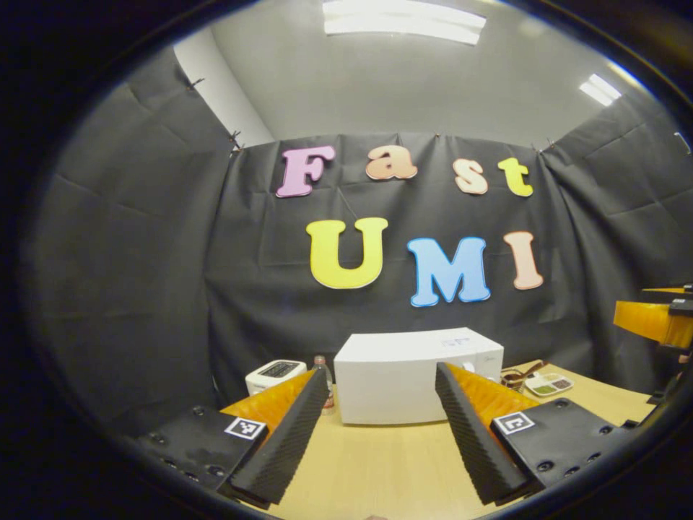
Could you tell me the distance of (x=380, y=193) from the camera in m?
1.041

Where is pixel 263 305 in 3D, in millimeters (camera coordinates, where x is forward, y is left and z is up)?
(921, 355, -216)

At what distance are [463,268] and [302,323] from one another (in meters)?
0.726

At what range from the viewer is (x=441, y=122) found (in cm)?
192.2

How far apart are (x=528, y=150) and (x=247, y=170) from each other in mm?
1824

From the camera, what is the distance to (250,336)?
90.1 cm

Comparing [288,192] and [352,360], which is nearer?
[352,360]

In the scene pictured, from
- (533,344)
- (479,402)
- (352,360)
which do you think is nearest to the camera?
(479,402)

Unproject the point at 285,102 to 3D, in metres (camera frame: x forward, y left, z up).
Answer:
(2.001, 0.779, 2.024)

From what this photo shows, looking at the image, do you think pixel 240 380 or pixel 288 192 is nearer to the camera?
pixel 240 380

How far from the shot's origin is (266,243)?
100.0 cm

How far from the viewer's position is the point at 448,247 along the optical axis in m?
0.931

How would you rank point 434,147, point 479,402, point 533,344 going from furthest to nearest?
point 434,147 → point 533,344 → point 479,402

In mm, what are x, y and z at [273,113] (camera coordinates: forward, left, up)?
(2153, 957, 1989)

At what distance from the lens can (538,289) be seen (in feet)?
2.636

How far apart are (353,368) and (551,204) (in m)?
1.401

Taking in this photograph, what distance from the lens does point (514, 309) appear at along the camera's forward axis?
2.646 ft

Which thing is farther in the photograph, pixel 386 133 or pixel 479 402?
pixel 386 133

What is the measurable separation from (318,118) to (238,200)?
192.8 centimetres

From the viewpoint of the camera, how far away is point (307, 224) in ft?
3.344

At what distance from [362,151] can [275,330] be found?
1.107m

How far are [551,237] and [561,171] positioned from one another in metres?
0.552

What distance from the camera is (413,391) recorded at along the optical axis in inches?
18.75
